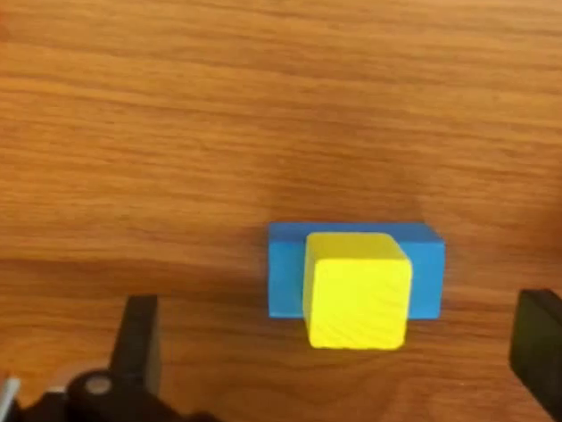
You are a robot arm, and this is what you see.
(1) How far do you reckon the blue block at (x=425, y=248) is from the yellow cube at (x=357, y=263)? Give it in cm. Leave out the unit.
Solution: 4.4
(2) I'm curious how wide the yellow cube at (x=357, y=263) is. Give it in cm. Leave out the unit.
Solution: 3.4
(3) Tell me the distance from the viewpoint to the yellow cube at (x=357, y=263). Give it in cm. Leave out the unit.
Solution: 21.0
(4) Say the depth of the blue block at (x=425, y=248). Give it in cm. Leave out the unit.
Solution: 24.1
